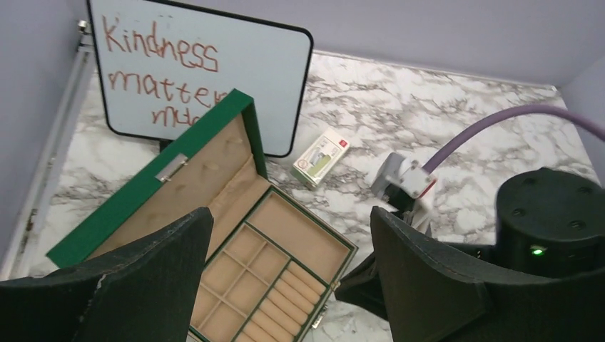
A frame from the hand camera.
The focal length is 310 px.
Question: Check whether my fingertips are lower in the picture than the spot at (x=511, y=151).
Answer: Yes.

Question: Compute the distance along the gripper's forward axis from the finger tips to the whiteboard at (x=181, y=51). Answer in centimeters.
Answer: About 33.0 centimeters.

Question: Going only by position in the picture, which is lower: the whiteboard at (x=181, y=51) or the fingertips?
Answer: The fingertips.

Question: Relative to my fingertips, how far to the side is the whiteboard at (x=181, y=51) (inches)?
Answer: Left by 6.5 inches.

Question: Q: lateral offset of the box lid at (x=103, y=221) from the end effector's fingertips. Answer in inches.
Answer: Left by 6.3 inches.

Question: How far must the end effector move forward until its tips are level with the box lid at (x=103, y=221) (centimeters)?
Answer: About 5.4 centimeters.

